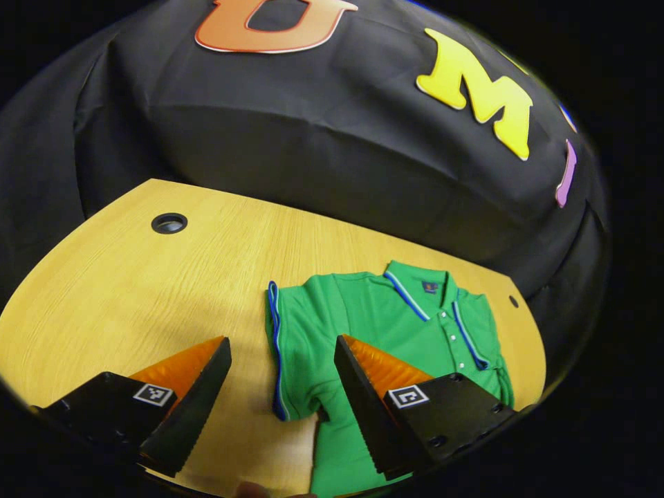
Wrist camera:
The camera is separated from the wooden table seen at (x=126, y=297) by 13 cm.
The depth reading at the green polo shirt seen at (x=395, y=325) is 24 cm.
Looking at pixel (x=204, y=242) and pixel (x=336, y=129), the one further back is pixel (x=336, y=129).
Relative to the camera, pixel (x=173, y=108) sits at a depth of 23 cm.
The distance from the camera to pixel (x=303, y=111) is 29 cm.
